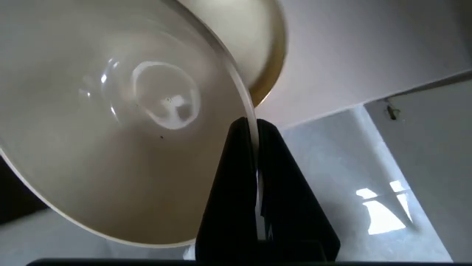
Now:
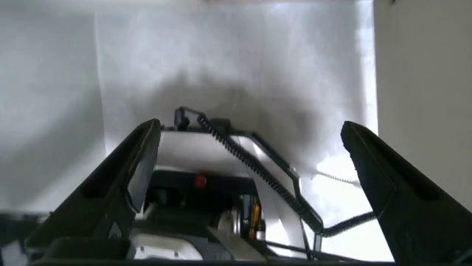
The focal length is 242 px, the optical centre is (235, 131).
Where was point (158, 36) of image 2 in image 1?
hidden
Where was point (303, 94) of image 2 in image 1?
[334, 213]
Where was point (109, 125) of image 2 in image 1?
out of view
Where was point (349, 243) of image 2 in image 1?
out of view
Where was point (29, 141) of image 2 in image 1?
out of view
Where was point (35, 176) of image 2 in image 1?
out of view
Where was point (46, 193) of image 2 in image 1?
out of view
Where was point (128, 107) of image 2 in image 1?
out of view
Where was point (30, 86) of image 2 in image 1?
out of view
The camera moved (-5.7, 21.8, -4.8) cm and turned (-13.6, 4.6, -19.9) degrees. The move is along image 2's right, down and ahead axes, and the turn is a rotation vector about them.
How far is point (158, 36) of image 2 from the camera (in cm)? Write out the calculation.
Match in image 1: hidden, so can't triangulate
Estimated depth: about 70.6 cm
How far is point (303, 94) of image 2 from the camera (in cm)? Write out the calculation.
Match in image 1: (334, 213)
Lens distortion: small
With the camera's turn undone = (334, 213) rotated by (13.6, -4.6, 19.9) degrees = (286, 175)
Parallax in y = 175 - 94 = 81 px
Pixels from centre = 175 - 131 = 44 px
Depth = (focal length * move down - pixels from centre * move ahead) / parallax = (242 * 21.8 - 44 * (-4.8)) / 81 = (5275.6 - (-211.2)) / 81 = 5486.8 / 81 = 67.7 cm
